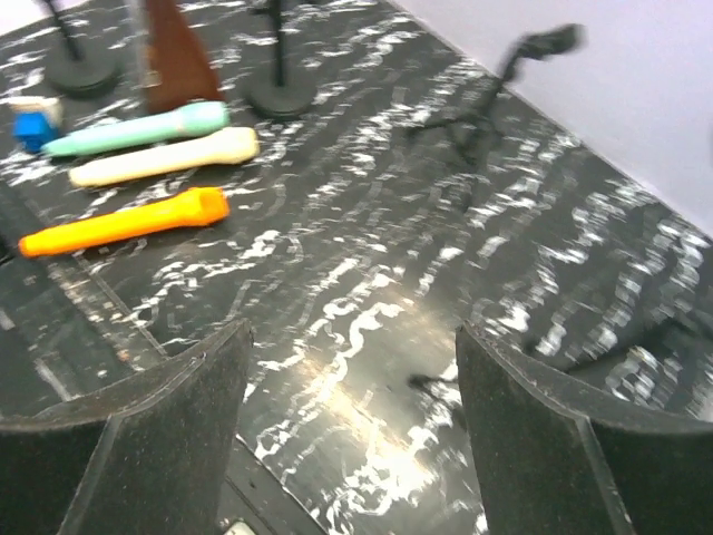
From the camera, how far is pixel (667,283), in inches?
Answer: Depth: 25.2 in.
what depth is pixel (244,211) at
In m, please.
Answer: Maybe 0.593 m.
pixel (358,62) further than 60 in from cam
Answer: no
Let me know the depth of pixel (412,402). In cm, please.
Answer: 51.7 cm, roughly.
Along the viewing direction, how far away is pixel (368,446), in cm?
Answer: Close to 49.0 cm.
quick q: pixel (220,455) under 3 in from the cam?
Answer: no
